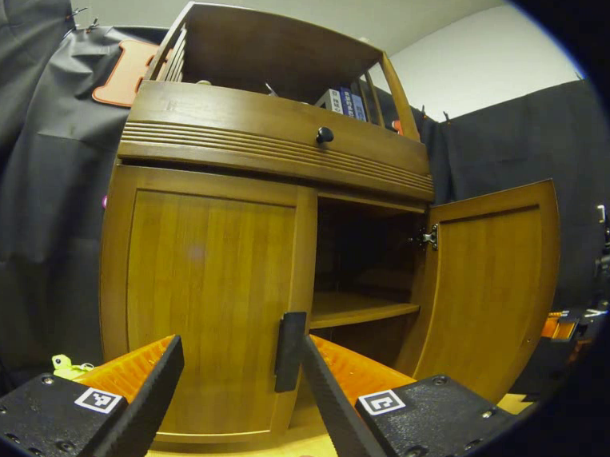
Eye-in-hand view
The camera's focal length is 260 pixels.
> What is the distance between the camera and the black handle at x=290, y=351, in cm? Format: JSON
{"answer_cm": 27.7}
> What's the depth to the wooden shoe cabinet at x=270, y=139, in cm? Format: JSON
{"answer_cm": 31.9}
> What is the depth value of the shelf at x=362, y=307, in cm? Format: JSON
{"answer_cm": 43.2}
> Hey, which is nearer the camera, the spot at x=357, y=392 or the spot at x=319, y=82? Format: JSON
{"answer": "spot at x=357, y=392"}
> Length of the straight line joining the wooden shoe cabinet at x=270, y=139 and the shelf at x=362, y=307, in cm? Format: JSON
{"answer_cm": 34.7}
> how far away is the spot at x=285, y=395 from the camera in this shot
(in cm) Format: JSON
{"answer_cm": 29.7}
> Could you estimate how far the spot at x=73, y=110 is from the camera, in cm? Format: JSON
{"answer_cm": 38.9}
